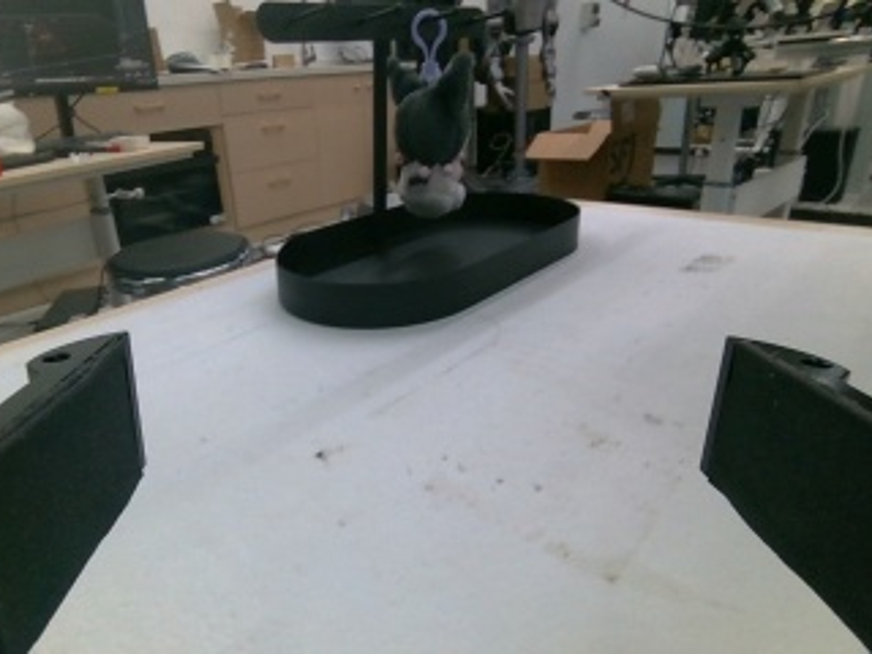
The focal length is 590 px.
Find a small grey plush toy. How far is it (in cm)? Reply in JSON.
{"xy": [431, 115], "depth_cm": 46.5}
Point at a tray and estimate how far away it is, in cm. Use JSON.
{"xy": [369, 262], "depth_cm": 49.2}
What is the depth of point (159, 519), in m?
0.221
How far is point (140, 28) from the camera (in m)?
1.781
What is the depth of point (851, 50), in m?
1.509
